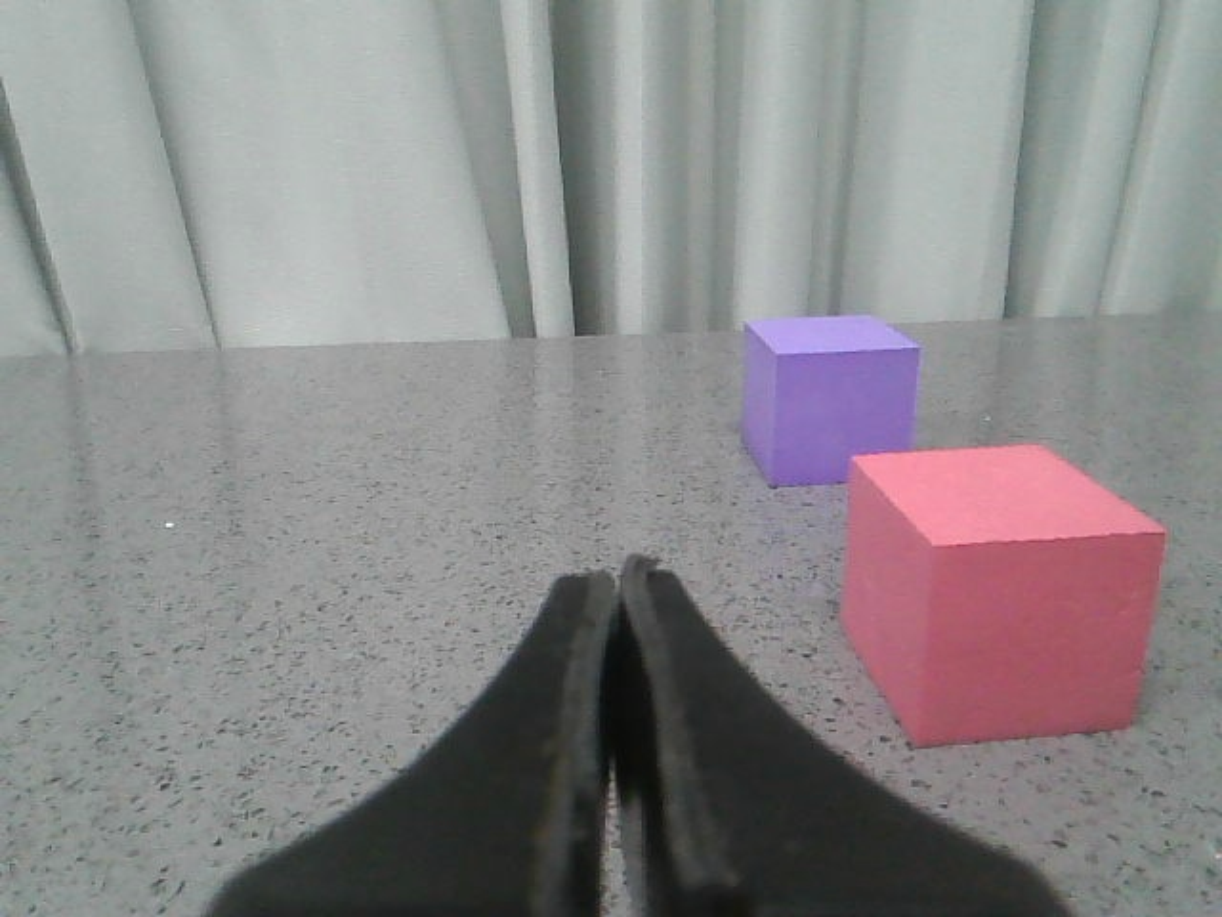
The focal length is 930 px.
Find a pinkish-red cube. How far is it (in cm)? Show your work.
Location: (1003, 574)
Endpoints: (845, 603), (1156, 585)
Span in the image = sqrt((1156 - 845)^2 + (603 - 585)^2) = 312 px
Actual span: about 8.4 cm
Depth = focal length * actual span / span in the image = 930 * 8.4 / 312 = 25.0 cm
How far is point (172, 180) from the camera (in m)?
0.609
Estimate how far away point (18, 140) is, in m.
0.586
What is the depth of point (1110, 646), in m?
0.241
